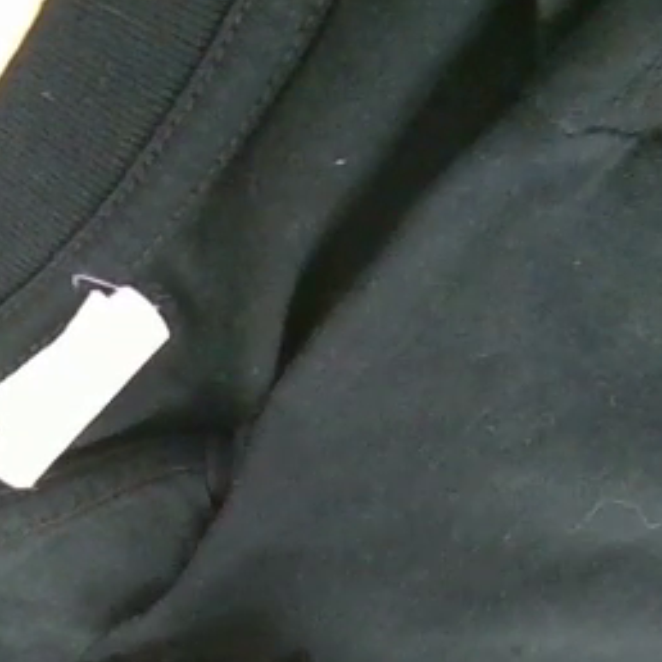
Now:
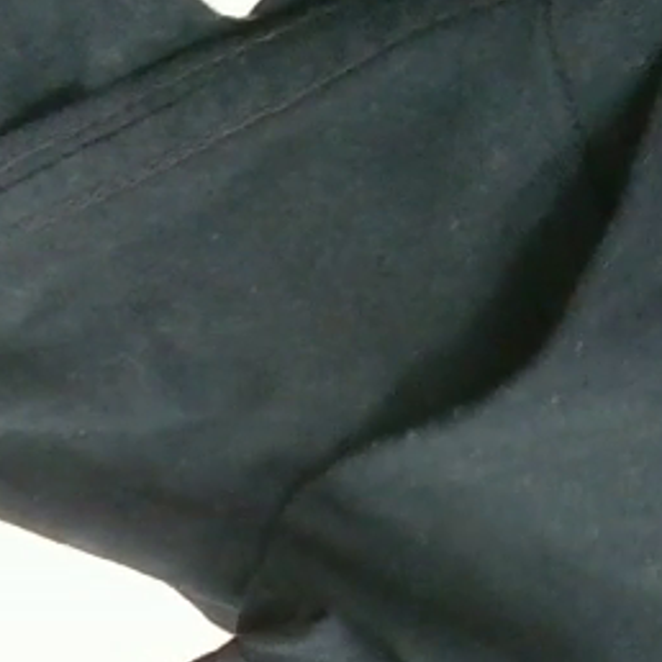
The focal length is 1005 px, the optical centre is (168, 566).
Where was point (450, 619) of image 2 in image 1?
out of view
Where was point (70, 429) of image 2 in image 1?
out of view
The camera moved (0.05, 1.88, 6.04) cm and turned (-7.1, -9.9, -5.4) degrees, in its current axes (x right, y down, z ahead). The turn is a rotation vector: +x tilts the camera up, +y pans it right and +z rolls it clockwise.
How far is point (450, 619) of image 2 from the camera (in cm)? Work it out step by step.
In image 1: out of view, so can't triangulate
Estimated depth ≈ 17.3 cm
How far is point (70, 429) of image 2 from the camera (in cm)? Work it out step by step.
In image 1: out of view, so can't triangulate
Estimated depth ≈ 15.1 cm
